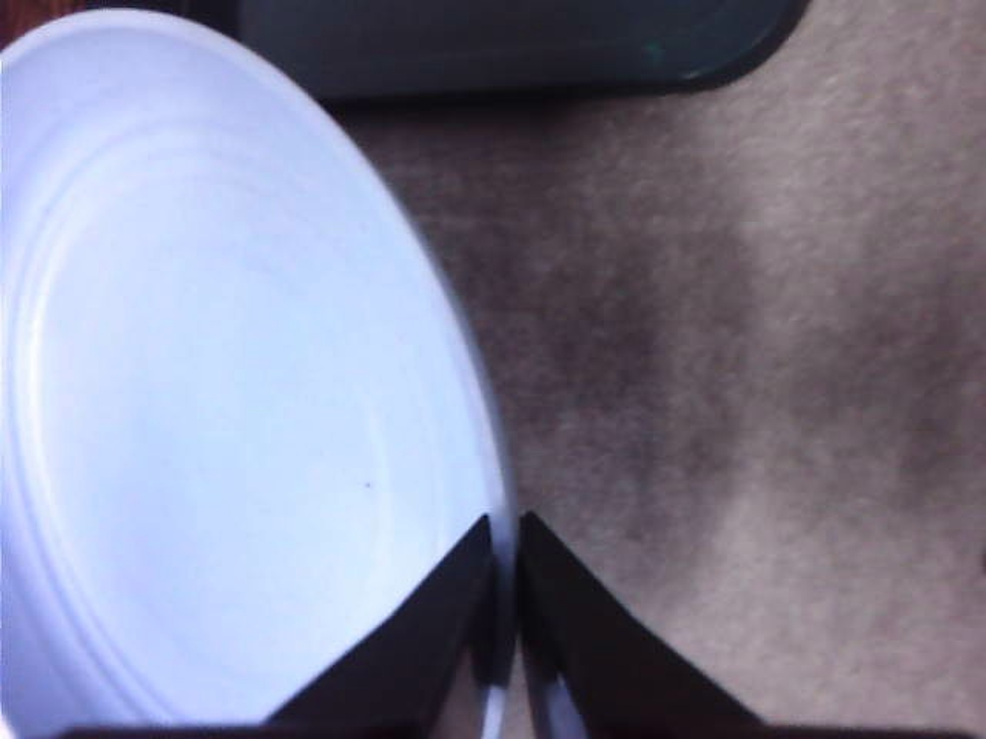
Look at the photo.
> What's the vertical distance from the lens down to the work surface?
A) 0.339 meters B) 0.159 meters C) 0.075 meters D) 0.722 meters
B
